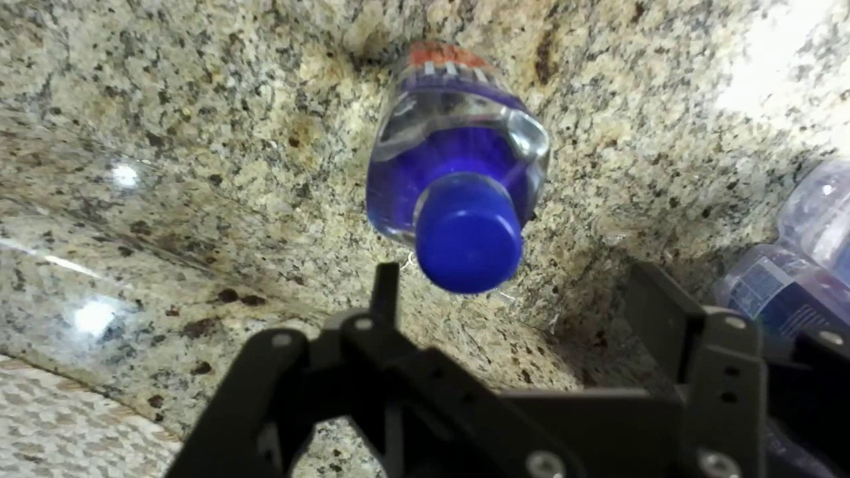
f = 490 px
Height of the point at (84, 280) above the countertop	11.6cm
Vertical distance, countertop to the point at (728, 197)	0.0cm
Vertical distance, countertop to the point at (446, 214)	17.8cm
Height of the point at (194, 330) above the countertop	11.6cm
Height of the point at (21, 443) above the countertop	12.1cm
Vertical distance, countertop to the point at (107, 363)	11.6cm
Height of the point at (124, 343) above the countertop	11.6cm
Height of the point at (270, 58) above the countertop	0.0cm
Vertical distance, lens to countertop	29.5cm
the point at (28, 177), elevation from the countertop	5.9cm
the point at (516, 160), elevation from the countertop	14.3cm
